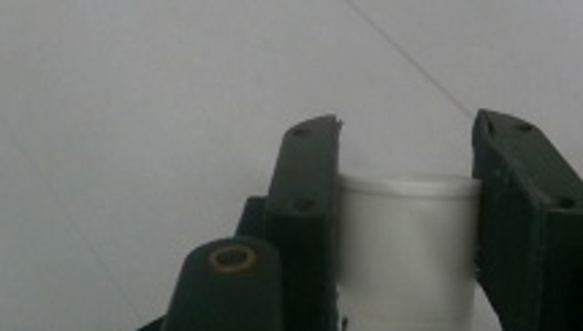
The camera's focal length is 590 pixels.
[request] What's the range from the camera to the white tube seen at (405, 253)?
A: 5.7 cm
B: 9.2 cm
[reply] B
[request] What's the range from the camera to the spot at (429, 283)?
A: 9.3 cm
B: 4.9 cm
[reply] A
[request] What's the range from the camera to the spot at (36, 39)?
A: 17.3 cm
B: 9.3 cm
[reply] A
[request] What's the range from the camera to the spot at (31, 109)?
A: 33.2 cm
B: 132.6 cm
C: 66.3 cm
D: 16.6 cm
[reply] D
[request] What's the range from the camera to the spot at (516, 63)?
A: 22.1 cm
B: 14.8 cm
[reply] B
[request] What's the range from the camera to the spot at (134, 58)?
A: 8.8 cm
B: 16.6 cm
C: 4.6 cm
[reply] B
